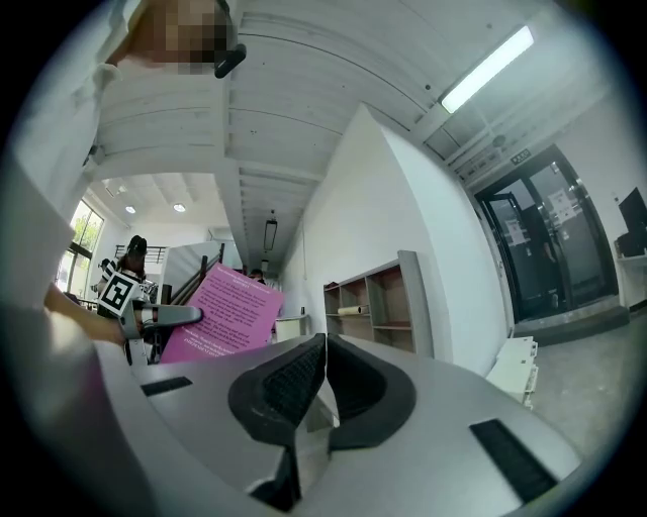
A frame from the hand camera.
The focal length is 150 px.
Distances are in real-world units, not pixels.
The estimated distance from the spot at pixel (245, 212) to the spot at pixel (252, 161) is 1.37 m.
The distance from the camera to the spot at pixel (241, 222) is 2.78 m.
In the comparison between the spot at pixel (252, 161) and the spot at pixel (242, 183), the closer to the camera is the spot at pixel (252, 161).
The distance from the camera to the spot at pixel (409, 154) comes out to 0.94 m.
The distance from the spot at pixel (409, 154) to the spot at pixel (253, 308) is 1.36 m.
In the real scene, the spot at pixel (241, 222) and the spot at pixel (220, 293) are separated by 3.05 m, point to point.
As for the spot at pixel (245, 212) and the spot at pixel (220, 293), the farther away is the spot at pixel (245, 212).
